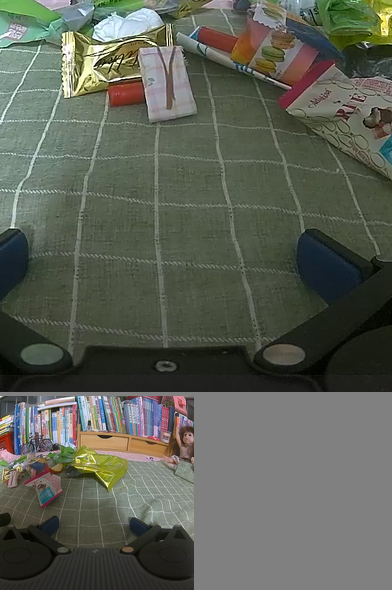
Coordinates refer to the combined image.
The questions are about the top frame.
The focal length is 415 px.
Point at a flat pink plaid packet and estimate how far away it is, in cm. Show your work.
Location: (168, 83)
Opposite edges: (143, 86), (188, 79)
Span in pixels = sqrt((188 - 143)^2 + (86 - 79)^2) = 46 px
True span ≈ 2.5 cm
Depth = focal length * true span / span in pixels = 415 * 2.5 / 46 = 22.6 cm
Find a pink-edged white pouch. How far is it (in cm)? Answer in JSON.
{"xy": [362, 119], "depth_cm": 18.5}
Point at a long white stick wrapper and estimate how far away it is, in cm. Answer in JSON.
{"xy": [224, 55], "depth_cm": 26.2}
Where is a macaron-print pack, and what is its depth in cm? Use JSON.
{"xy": [279, 52], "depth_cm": 21.3}
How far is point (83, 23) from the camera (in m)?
0.283
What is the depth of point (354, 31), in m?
0.256
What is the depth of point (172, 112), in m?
0.217
